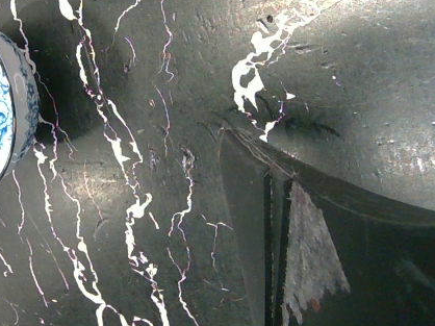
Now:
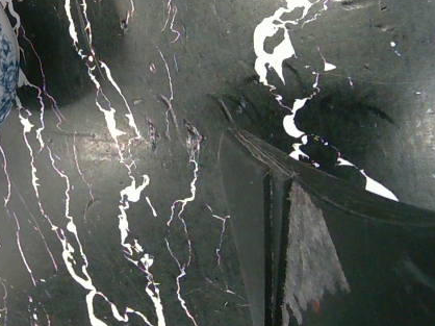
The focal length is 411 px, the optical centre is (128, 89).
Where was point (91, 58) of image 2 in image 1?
[99, 97]
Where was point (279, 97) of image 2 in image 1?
[254, 121]
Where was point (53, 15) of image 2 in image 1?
[66, 62]
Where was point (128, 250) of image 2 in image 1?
[134, 262]
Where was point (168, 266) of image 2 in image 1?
[170, 272]
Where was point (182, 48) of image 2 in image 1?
[176, 86]
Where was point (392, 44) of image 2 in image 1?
[334, 77]
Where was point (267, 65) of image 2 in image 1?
[244, 96]
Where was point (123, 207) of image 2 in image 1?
[129, 224]
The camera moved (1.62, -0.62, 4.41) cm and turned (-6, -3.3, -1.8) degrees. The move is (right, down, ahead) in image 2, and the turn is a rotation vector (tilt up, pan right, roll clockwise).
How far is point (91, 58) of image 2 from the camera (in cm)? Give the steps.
In image 1: (99, 97)
Lens distortion: small
With the camera's turn undone = (99, 97) rotated by (6, 3.3, 1.8) degrees = (123, 53)
Parallax in x = 123 - 91 = 32 px
Pixels from centre = 123 - 128 = -5 px
Depth = (focal length × move right - pixels from centre × move ahead) / parallax = (411 × 1.62 - (-5) × 4.41) / 32 = (665.82 - (-22.05)) / 32 = 687.87 / 32 = 21.5 cm
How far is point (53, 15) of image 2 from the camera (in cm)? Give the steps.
In image 1: (66, 62)
Lens distortion: small
With the camera's turn undone = (66, 62) rotated by (6, 3.3, 1.8) degrees = (91, 17)
Parallax in x = 91 - 53 = 38 px
Pixels from centre = 91 - 128 = -37 px
Depth = (focal length × move right - pixels from centre × move ahead) / parallax = (411 × 1.62 - (-37) × 4.41) / 38 = (665.82 - (-163.17)) / 38 = 828.99 / 38 = 21.8 cm
